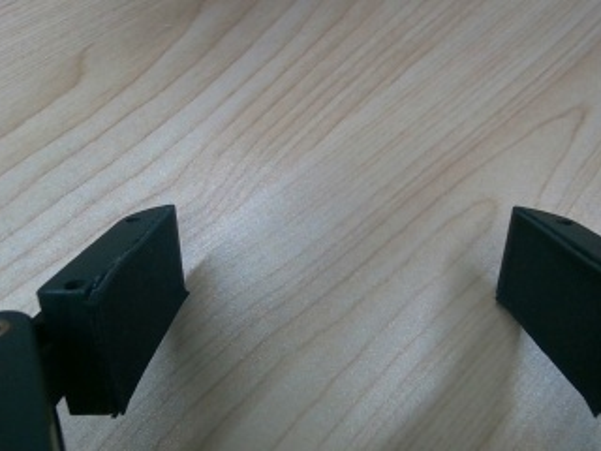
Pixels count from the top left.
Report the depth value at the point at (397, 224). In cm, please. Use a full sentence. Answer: From the viewpoint of this photo, the point at (397, 224) is 11.1cm away.
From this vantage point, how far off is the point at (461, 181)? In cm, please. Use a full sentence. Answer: In camera coordinates, the point at (461, 181) has a depth of 11.7cm.
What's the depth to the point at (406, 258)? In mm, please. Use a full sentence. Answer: From where the picture was taken, the point at (406, 258) is about 107mm away.
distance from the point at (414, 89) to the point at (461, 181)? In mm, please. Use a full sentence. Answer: The vector from the point at (414, 89) to the point at (461, 181) has a length of 36mm.
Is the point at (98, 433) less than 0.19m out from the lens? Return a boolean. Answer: true
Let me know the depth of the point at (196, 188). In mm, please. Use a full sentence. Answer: The camera is separated from the point at (196, 188) by 117mm.
